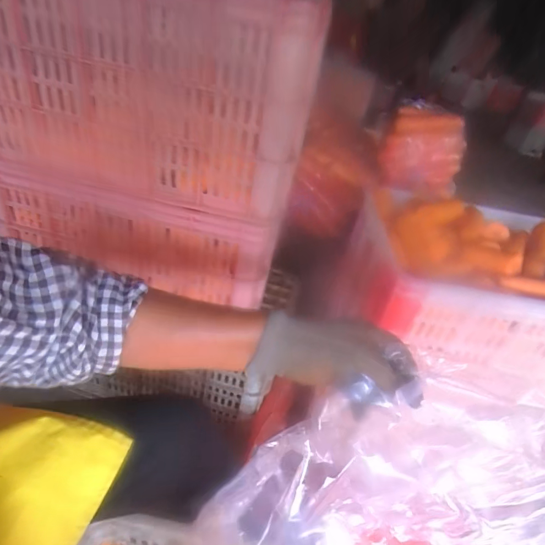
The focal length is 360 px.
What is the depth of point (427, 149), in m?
1.00
